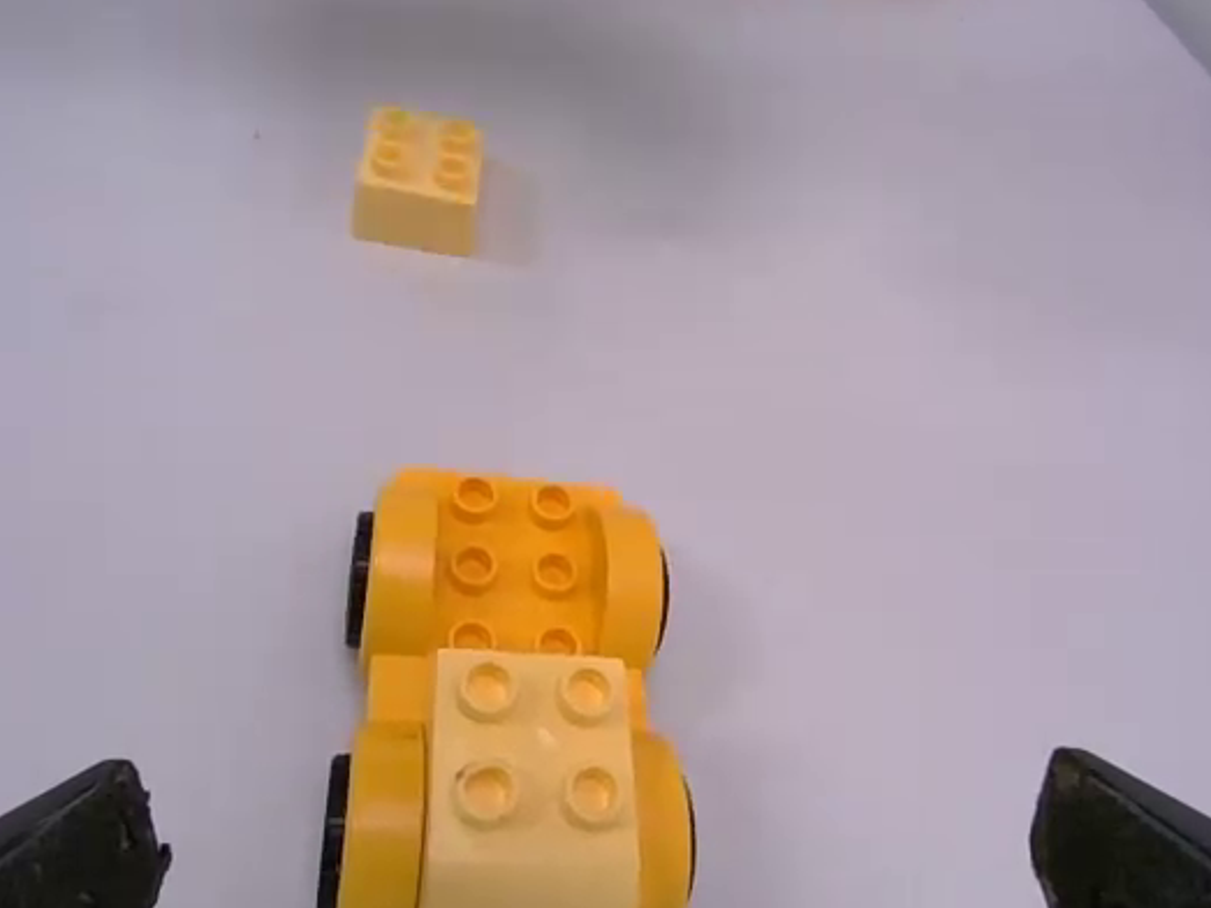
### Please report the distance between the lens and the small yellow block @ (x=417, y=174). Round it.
0.24 metres

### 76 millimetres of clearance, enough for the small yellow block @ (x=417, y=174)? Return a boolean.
True

